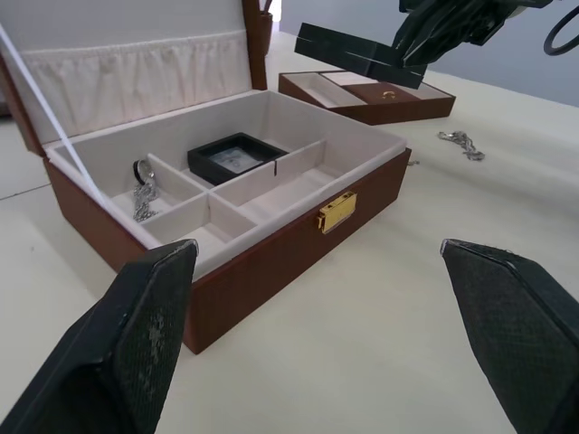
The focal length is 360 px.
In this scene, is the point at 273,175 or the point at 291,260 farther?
the point at 273,175

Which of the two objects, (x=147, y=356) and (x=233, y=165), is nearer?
(x=147, y=356)

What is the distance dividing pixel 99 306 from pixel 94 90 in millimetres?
272

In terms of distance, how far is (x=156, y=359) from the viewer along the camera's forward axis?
7.0 centimetres

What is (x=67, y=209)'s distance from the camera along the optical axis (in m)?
0.253

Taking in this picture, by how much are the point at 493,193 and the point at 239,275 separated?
288 mm

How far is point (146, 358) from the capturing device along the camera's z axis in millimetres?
65

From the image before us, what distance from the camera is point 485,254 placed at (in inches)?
3.22

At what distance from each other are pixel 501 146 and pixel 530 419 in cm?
46.4

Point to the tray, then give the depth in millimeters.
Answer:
[372, 95], 494 millimeters

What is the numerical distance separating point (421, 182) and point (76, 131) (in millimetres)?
316

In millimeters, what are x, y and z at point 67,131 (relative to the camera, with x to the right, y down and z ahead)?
(-170, -63, 269)

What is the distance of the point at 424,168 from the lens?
0.392 m

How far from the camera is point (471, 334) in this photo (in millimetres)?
86

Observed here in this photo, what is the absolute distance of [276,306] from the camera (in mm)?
224

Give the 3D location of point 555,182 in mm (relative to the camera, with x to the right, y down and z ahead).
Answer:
(285, -35, 380)

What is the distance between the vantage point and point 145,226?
22.8cm

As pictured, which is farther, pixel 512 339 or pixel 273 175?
pixel 273 175
